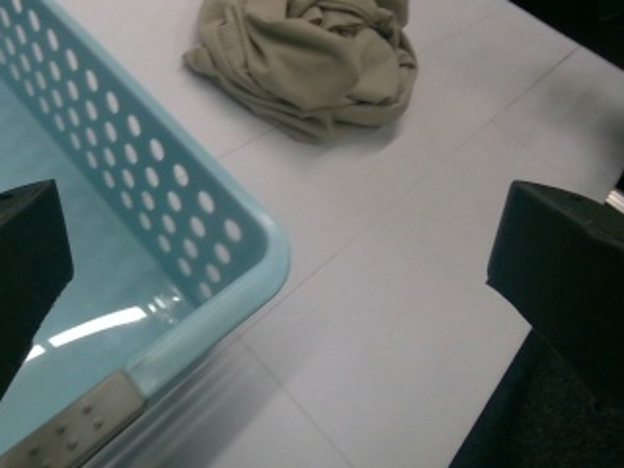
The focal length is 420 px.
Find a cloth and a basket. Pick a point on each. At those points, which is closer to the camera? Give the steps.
Cloth: pixel (309, 59), depth ≈ 25.7 cm
Basket: pixel (231, 229), depth ≈ 15.2 cm
Comparison: 15.2 < 25.7
Closer to the camera: basket
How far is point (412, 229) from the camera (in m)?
0.270
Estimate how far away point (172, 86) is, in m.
0.288
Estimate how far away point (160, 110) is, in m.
0.156
